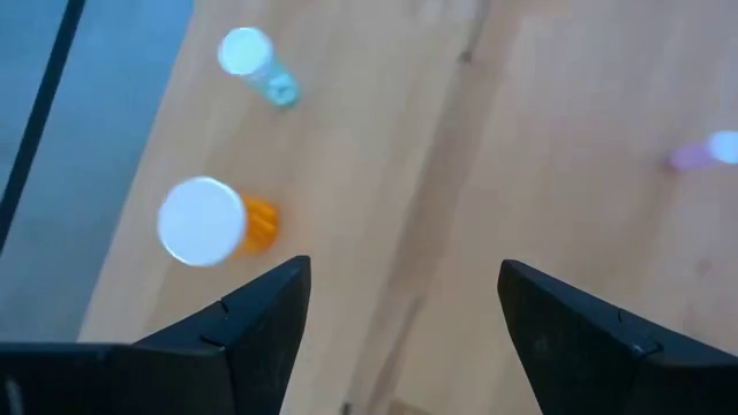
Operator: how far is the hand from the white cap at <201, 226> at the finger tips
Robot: 129 mm.
